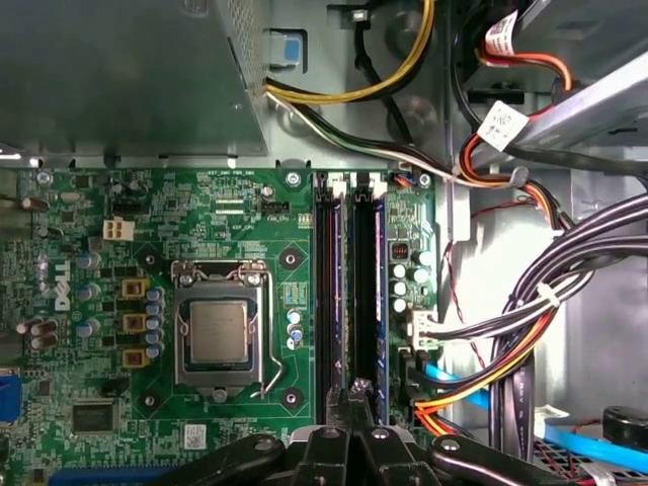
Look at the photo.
Question: so where's the square silver processor relative to the camera? x, y, z please, in centimetres, axes x right, y down, z forward.
Answer: -5.4, 3.8, 21.0

